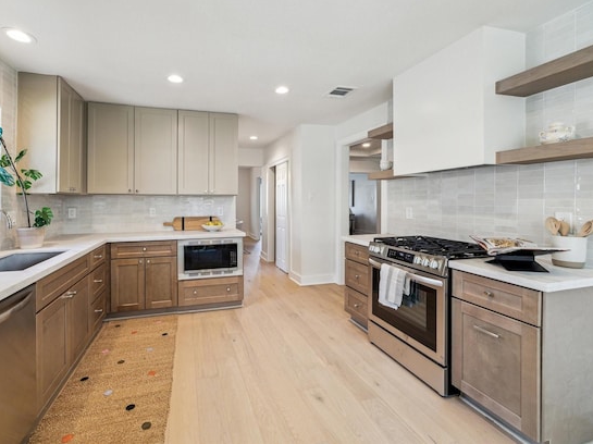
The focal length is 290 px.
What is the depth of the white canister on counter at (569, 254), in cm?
164.3
